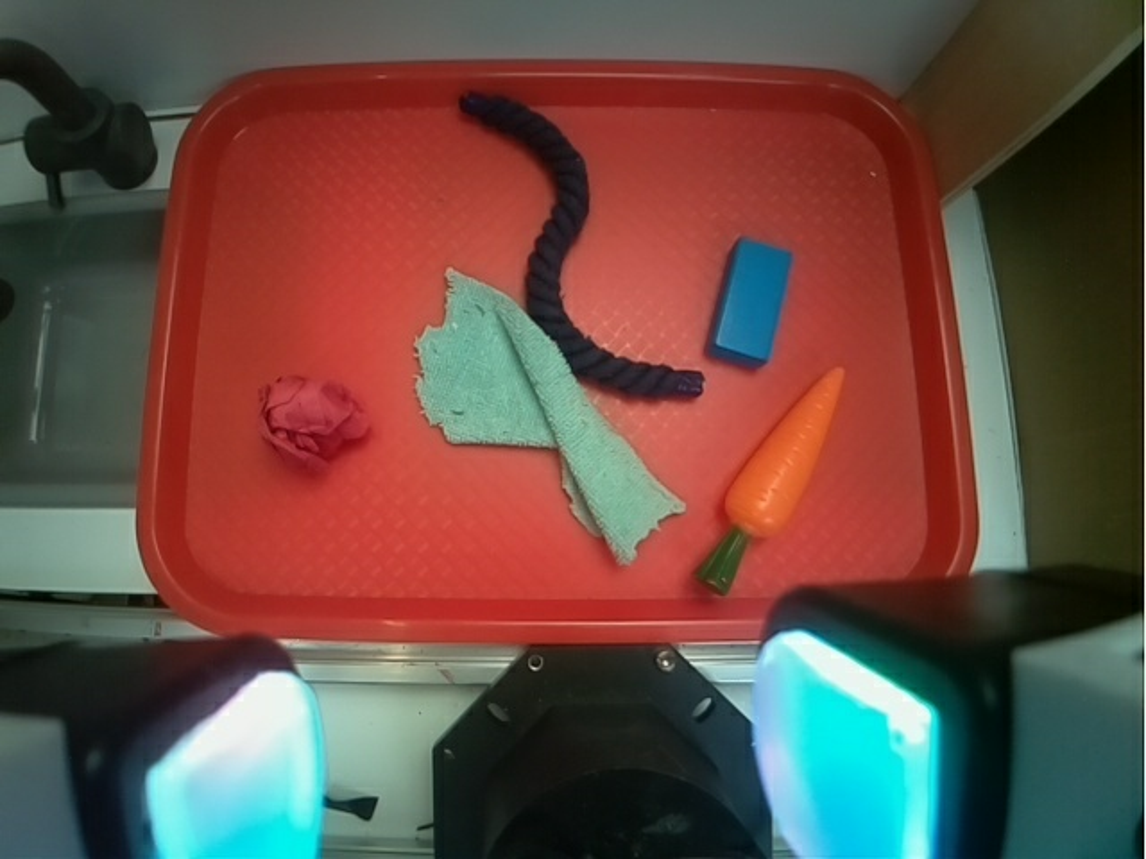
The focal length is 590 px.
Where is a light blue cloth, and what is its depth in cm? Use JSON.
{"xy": [538, 405], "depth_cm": 28.8}
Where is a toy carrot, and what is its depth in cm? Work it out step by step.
Pixel: (779, 469)
Opposite edges: (705, 583), (844, 375)
Size in pixels = sqrt((844 - 705)^2 + (583 - 375)^2) = 250 px
Real size ≈ 12.3 cm
Distance from the camera = focal length * real size / size in pixels = 590 * 12.3 / 250 = 29.0 cm
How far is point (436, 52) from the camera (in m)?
0.298
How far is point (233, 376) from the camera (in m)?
0.293
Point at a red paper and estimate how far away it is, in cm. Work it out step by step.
Pixel: (312, 416)
Opposite edges: (278, 379), (338, 453)
Size in pixels = sqrt((338 - 278)^2 + (453 - 379)^2) = 95 px
Real size ≈ 4.4 cm
Distance from the camera = focal length * real size / size in pixels = 590 * 4.4 / 95 = 27.3 cm
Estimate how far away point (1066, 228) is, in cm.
25.9
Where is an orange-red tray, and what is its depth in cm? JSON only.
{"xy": [323, 197], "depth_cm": 30.2}
